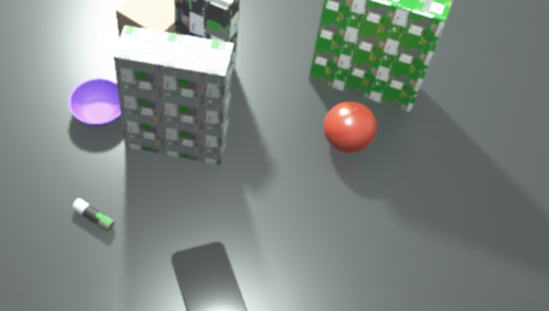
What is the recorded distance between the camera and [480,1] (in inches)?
55.58

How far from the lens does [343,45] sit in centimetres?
119.3

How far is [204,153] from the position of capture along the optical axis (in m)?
1.157

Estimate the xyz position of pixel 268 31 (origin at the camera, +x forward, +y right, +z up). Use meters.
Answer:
(1.336, -0.012, 0.211)

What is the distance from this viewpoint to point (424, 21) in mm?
1104

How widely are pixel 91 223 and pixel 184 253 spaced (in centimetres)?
14.5

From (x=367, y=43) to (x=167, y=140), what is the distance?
1.076ft

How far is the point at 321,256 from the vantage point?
3.626ft

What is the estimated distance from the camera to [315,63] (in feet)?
4.086

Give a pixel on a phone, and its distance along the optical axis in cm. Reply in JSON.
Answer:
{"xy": [213, 301], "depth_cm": 104.3}

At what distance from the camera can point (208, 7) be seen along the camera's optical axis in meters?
1.135

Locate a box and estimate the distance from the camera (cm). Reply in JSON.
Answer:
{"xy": [377, 35], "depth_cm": 115.4}

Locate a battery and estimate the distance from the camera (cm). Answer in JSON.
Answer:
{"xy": [93, 216], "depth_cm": 108.8}

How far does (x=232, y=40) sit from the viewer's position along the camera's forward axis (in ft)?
3.957

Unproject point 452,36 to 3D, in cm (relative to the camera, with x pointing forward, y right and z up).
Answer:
(136.1, 29.7, 20.0)
